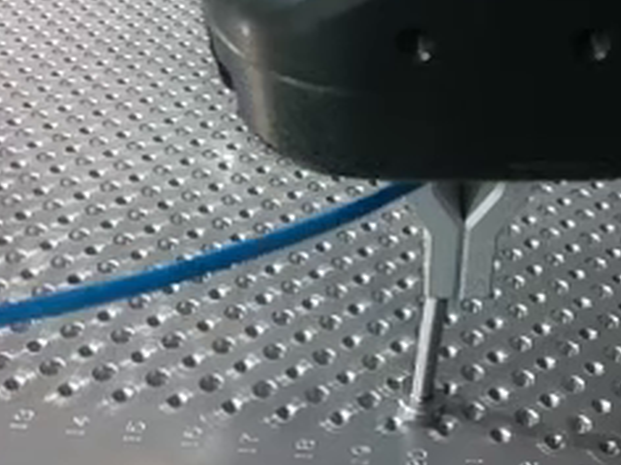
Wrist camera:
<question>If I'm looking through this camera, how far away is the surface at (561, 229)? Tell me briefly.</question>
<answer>Around 38.9cm.</answer>
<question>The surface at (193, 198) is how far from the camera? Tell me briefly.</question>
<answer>Depth: 40.9cm.</answer>
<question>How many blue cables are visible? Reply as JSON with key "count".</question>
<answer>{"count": 1}</answer>
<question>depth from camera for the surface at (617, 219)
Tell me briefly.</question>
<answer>It's about 39.9cm away.</answer>
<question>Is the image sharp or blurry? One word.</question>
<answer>Blurry</answer>
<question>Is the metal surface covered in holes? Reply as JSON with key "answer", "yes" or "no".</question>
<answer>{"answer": "yes"}</answer>
